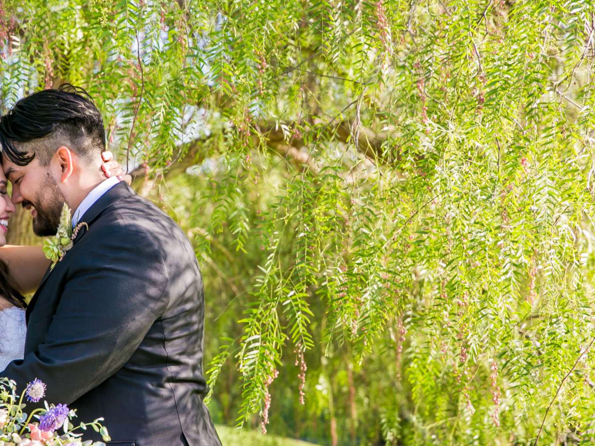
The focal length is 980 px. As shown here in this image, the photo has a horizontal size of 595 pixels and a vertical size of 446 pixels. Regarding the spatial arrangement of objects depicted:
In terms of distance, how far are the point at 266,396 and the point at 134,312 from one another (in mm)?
479

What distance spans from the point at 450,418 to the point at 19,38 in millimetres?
2573

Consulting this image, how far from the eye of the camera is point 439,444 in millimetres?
4631

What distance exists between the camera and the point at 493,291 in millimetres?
2488

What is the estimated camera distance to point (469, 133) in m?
2.50

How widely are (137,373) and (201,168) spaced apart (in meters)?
1.86

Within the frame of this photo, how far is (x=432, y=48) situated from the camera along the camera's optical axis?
2.68 m

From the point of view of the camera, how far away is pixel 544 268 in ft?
8.21

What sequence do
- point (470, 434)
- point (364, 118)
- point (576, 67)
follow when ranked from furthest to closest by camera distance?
point (470, 434) → point (364, 118) → point (576, 67)

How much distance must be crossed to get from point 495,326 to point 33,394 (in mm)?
1156

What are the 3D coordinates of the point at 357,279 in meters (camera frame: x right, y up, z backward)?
(0.16, -0.15, -2.65)

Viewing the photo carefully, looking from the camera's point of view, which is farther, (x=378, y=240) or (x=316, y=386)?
(x=316, y=386)

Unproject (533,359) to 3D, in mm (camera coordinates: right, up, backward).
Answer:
(613, -357, -2592)

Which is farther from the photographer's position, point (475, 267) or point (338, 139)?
point (338, 139)

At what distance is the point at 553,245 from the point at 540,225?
82 mm

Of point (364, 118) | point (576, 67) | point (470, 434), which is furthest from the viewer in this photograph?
point (470, 434)

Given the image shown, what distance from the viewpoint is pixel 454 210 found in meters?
2.52

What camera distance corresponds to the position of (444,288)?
2726 mm

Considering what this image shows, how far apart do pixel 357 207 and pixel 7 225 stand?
1.10 m

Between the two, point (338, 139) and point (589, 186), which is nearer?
point (589, 186)

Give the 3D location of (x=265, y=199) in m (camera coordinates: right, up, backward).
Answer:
(-0.19, 0.14, -5.89)

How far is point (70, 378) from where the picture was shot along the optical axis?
85.7 inches

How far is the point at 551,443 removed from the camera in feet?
11.8
